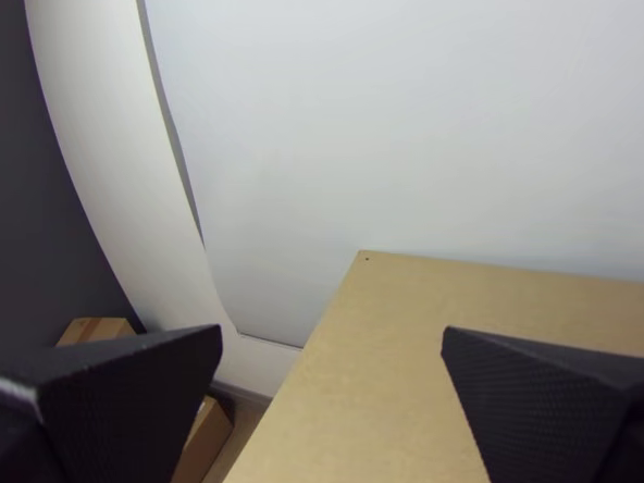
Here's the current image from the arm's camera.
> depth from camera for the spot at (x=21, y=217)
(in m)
0.88 meters
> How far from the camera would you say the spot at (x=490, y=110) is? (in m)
0.50 meters
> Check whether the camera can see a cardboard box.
yep
